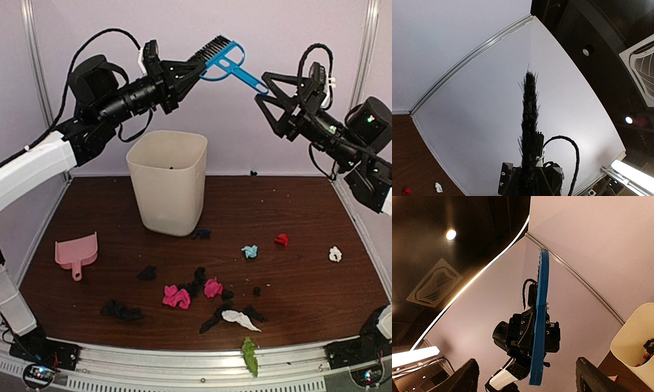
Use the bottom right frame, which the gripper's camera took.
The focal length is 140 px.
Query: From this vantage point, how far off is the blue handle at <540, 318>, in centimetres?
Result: Estimated at 12.8 cm.
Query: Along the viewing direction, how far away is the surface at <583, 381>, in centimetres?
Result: The depth is 7.7 cm.
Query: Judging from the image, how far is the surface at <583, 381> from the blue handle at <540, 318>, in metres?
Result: 0.069 m
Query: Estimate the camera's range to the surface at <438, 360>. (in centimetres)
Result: 65.0 cm or so.
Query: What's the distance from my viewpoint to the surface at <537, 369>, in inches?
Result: Roughly 4.0 in from the viewpoint.
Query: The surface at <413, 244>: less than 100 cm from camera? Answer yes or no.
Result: no
